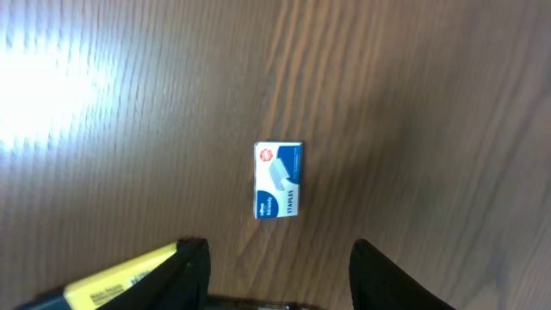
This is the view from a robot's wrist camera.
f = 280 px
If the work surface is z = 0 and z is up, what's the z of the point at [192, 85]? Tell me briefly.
Its height is 0 millimeters.

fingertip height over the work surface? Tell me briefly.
The tips are 111 millimeters up.

